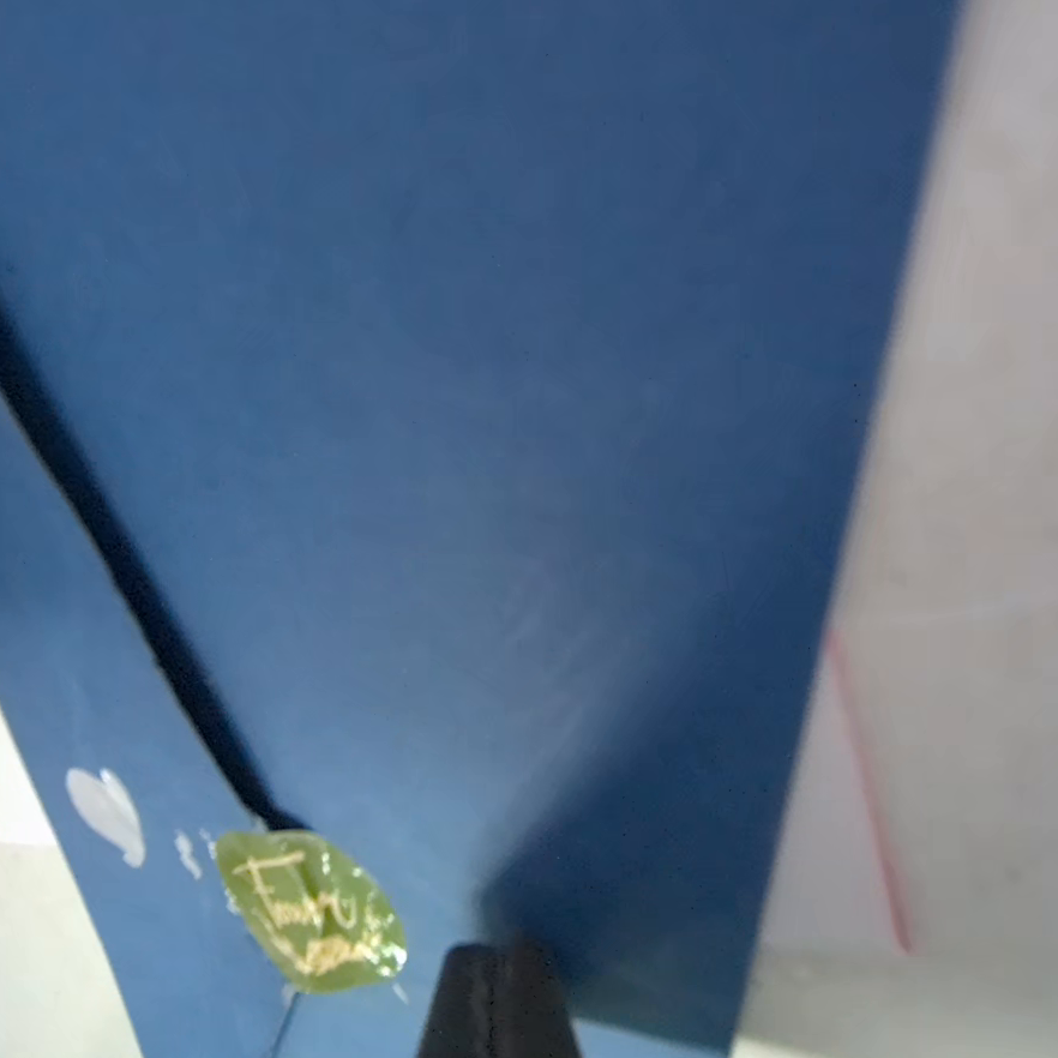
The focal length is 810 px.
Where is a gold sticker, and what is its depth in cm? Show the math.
Location: (311, 914)
Opposite edges: (254, 831), (372, 985)
Size in pixels = √((372 - 254)² + (985 - 831)²) = 194 px
Actual size ≈ 2.7 cm
Distance = focal length · actual size / size in pixels = 810 · 2.7 / 194 = 11.3 cm
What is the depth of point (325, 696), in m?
0.09
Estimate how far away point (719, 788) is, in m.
0.07
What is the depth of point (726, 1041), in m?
0.09
